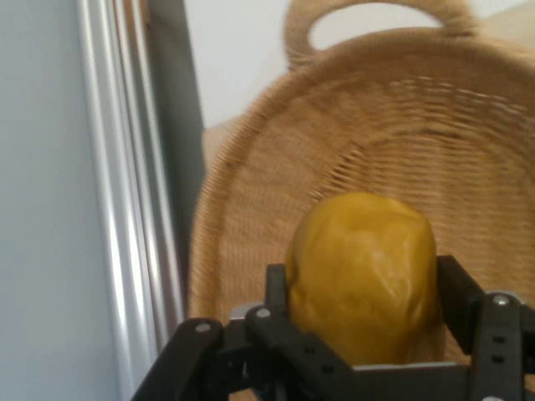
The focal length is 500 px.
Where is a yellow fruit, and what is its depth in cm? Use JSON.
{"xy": [364, 276], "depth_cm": 15.1}
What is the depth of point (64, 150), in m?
0.624
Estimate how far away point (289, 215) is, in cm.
37.2
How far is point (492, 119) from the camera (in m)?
0.303
